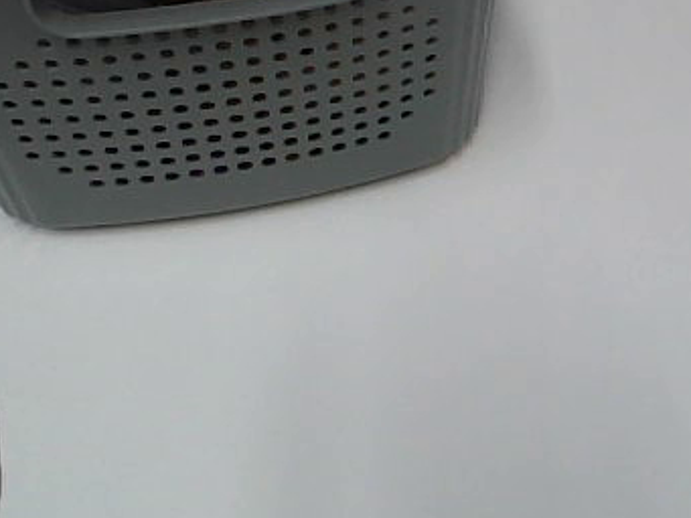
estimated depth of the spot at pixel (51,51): 14.2 in.
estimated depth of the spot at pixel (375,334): 16.6 in.
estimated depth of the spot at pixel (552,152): 18.7 in.
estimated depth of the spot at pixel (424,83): 16.4 in.
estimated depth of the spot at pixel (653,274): 17.0 in.
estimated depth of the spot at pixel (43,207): 17.3 in.
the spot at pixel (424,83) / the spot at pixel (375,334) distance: 4.2 in.
